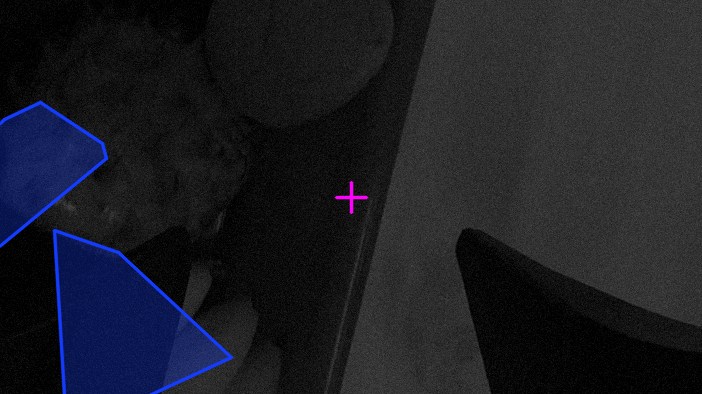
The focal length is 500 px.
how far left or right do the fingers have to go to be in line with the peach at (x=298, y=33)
1.1 cm left
